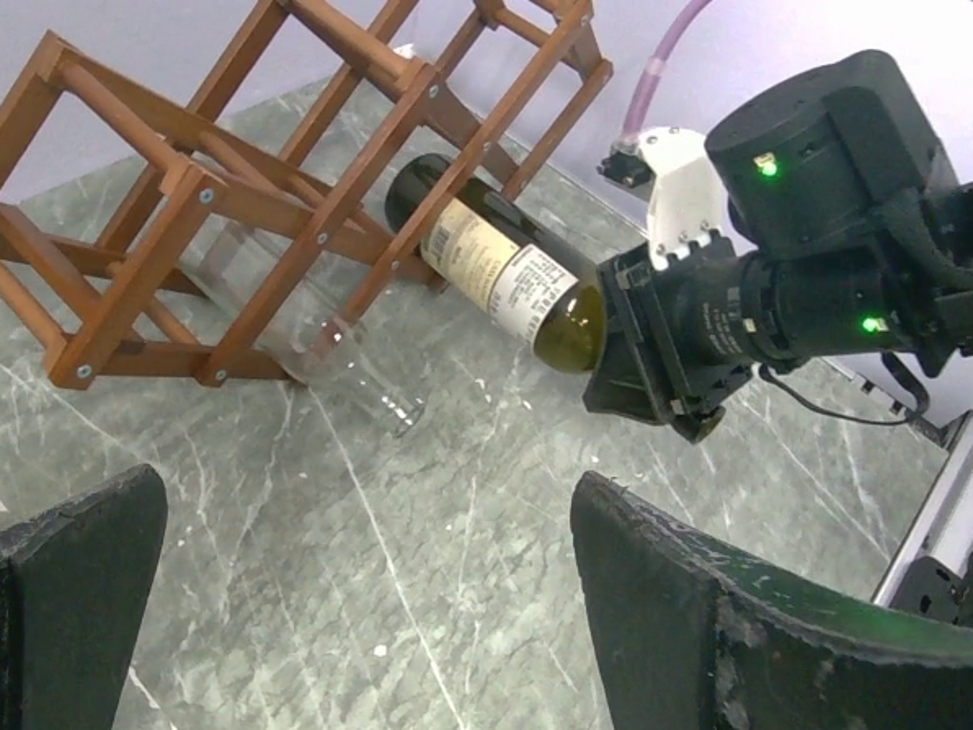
How wide must the gripper open to fit around the white label at pixel (515,281)? -> Close to 47 millimetres.
